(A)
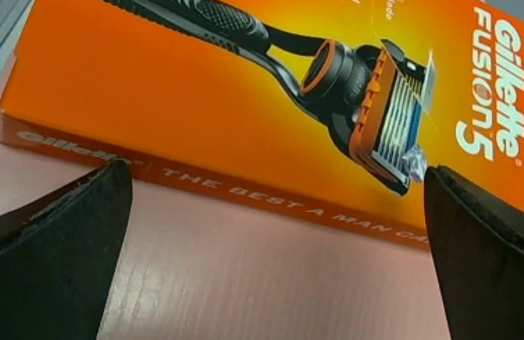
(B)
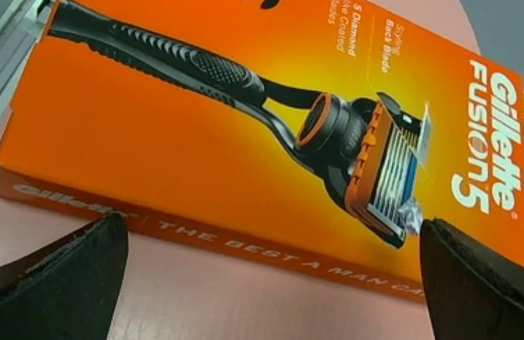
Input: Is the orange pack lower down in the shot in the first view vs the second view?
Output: no
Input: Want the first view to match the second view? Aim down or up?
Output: up
